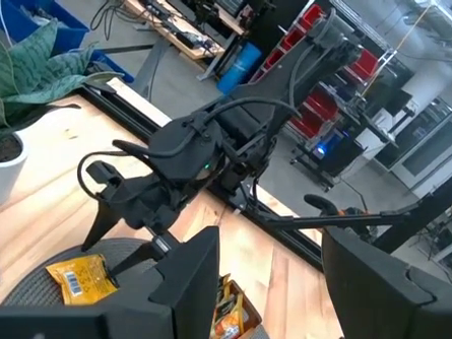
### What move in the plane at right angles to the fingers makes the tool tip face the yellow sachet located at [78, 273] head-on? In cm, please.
Left by 20.5 centimeters and down by 17.5 centimeters.

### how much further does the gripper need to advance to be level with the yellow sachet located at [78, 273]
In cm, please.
23.1 centimeters.

